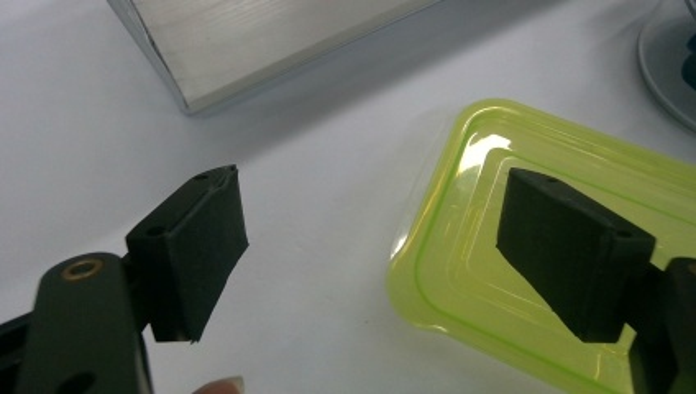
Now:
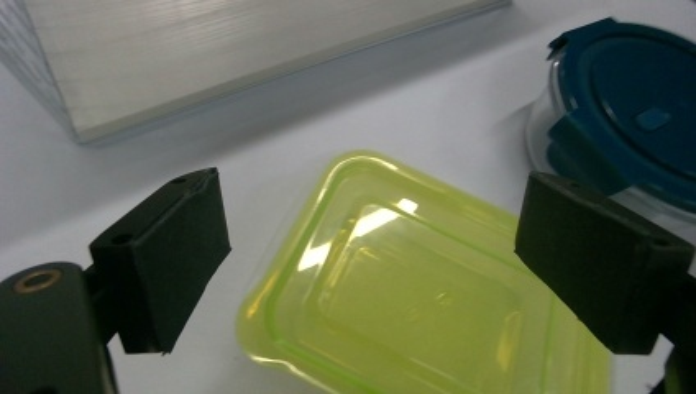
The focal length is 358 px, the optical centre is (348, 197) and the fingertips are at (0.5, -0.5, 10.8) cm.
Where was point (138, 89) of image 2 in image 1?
[238, 55]
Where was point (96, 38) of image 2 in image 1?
[191, 7]
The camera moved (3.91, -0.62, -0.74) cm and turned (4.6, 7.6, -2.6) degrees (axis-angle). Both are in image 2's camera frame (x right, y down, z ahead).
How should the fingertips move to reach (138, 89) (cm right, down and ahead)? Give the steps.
Match in image 1: (238, 55)
Lens distortion: small
Corrected for the turn = (238, 55) rotated by (-4.6, -7.6, 2.6) degrees = (194, 75)
Disparity in x = 194 - 138 = 56 px
Pixels from centre = 194 - 348 = -154 px
Depth = (focal length × move right - pixels from centre × move ahead) / disparity = (358 × 3.91 - (-154) × (-0.74)) / 56 = (1399.78 - 113.96) / 56 = 1285.82 / 56 = 23.0 cm
Right of the camera = (x - centre x) × depth / focal length = (138 - 348) × 23.0 / 358 = -13.5 cm
Down from the camera = (y - centre y) × depth / focal length = (89 - 197) × 23.0 / 358 = -6.9 cm
Offset = (right, down, depth) - fingertips = (-13.5, -6.9, 23.0) - (0.5, -0.5, 10.8) = (-14.0, -6.4, 12.2) cm
Between the fingers? no
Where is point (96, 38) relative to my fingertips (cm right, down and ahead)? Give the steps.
Match in image 1: (191, 7)
Lens distortion: small
Corrected for the turn = (191, 7) rotated by (-4.6, -7.6, 2.6) degrees = (147, 23)
Disparity in x = 147 - 96 = 51 px
Pixels from centre = 147 - 348 = -201 px
Depth = (focal length × move right - pixels from centre × move ahead) / disparity = (358 × 3.91 - (-201) × (-0.74)) / 51 = (1399.78 - 148.74) / 51 = 1251.04 / 51 = 24.5 cm
Right of the camera ≈ -17.5 cm
Down from the camera ≈ -11.0 cm
Offset = (right, down, depth) - fingertips = (-17.5, -11.0, 24.5) - (0.5, -0.5, 10.8) = (-18.0, -10.5, 13.7) cm
Between the fingers? no
